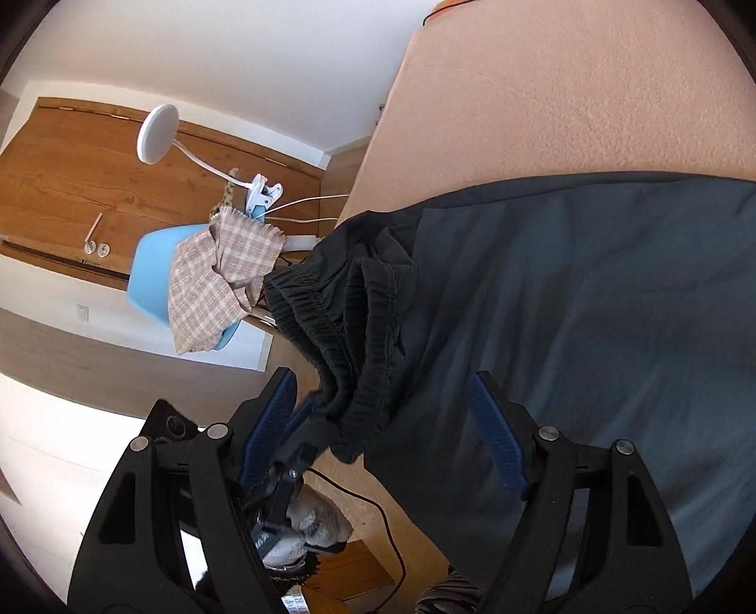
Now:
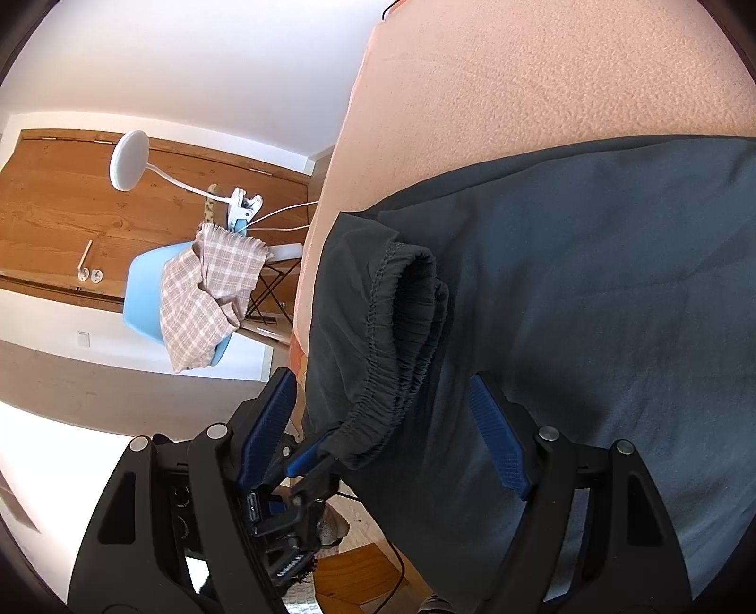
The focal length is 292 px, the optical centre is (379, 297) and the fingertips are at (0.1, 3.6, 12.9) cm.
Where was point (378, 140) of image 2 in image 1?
[421, 142]
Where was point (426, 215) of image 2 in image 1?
[467, 220]
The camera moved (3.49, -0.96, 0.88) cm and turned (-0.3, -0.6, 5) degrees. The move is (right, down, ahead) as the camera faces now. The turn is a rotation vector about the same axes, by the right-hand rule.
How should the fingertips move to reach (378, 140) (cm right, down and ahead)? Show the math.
In image 1: (421, 142)
Lens distortion: too large to triangulate
Depth ≈ 28.2 cm
Right of the camera ≈ -0.1 cm
Down from the camera ≈ -17.0 cm
Offset = (right, down, depth) - fingertips = (-0.1, -17.0, 28.2) - (0.1, 3.6, 12.9) = (-0.2, -20.6, 15.3) cm
Between the fingers? no
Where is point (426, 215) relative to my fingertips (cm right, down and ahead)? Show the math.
In image 1: (467, 220)
Lens distortion: too large to triangulate
Depth ≈ 17.9 cm
Right of the camera ≈ 3.0 cm
Down from the camera ≈ -5.2 cm
Offset = (right, down, depth) - fingertips = (3.0, -5.2, 17.9) - (0.1, 3.6, 12.9) = (2.9, -8.8, 5.0) cm
Between the fingers? no
